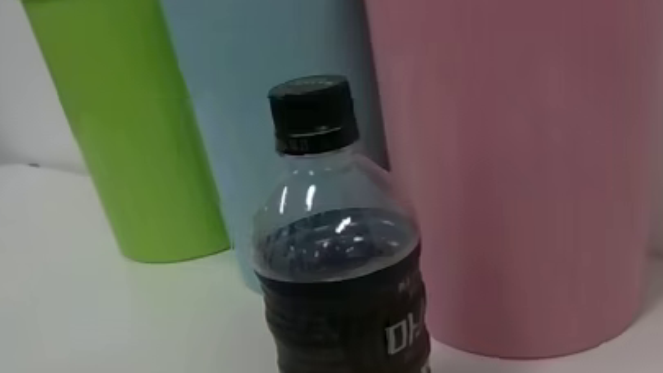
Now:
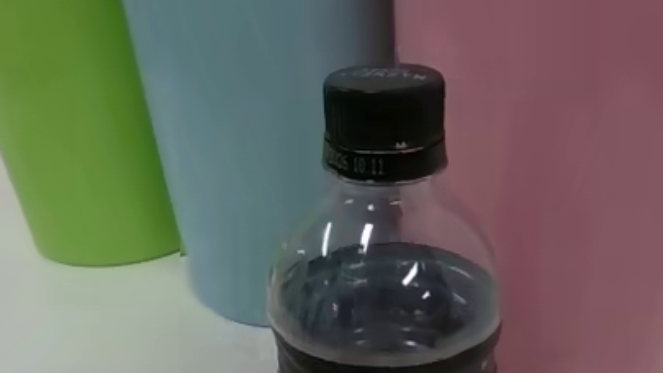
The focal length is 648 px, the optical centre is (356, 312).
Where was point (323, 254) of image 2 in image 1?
[281, 211]
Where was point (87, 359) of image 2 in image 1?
[155, 331]
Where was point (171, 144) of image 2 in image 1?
[213, 155]
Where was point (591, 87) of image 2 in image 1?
[508, 82]
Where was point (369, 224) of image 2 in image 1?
[312, 186]
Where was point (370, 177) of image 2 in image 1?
[304, 152]
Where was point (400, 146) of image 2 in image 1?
[321, 129]
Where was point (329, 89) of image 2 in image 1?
[274, 97]
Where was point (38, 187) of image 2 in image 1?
[118, 199]
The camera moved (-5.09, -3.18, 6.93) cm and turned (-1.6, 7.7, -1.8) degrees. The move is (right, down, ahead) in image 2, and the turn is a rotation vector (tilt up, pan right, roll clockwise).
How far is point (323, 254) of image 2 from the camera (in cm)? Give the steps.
Match in image 1: (281, 211)
Lens distortion: small
With the camera's turn undone = (281, 211) rotated by (1.6, -7.7, 1.8) degrees = (194, 186)
Shift in x = 194 - 323 = -129 px
Pixels from centre = 194 - 356 = -162 px
Depth = (focal length * move right - pixels from centre * move ahead) / shift = (648 * (-5.09) - (-162) * 6.93) / (-129) = (-3298.32 - (-1122.66)) / (-129) = -2175.66 / (-129) = 16.9 cm
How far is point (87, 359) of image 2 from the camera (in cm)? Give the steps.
Match in image 1: (155, 331)
Lens distortion: small
With the camera's turn undone = (155, 331) rotated by (1.6, -7.7, 1.8) degrees = (55, 305)
Shift in y = 305 - 359 = -54 px
Pixels from centre = 305 - 312 = -7 px
Depth = (focal length * move down - pixels from centre * move ahead) / shift = (648 * (-3.18) - (-7) * 6.93) / (-54) = (-2060.64 - (-48.51)) / (-54) = -2012.13 / (-54) = 37.3 cm
